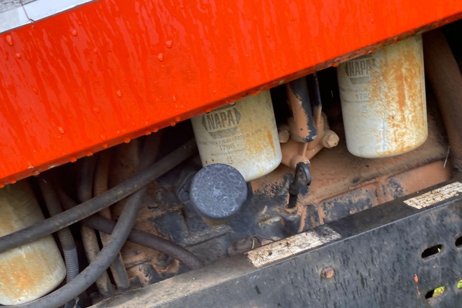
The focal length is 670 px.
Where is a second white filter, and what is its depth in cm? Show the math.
Position in the image: (240, 136)
Edges: (192, 129), (279, 142)
Size in the image = sqrt((279 - 192)**2 + (142 - 129)**2) = 88 px
True size ~ 10.1 cm
Depth = focal length * true size / size in the image = 670 * 10.1 / 88 = 76.9 cm
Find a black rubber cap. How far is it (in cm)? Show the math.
Position in the image: (217, 191)
Edges: (197, 210), (239, 172)
Size in the image = sqrt((239 - 197)**2 + (210 - 172)**2) = 57 px
True size ~ 6.2 cm
Depth = focal length * true size / size in the image = 670 * 6.2 / 57 = 72.9 cm
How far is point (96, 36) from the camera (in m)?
0.61
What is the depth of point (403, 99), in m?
0.77
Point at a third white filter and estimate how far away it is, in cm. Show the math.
Position in the image: (384, 100)
Edges: (373, 157), (395, 42)
Size in the image = sqrt((395 - 373)**2 + (157 - 42)**2) = 117 px
True size ~ 13.4 cm
Depth = focal length * true size / size in the image = 670 * 13.4 / 117 = 76.7 cm
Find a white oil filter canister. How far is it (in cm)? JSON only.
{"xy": [17, 261], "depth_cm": 76.8}
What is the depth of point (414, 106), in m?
0.78
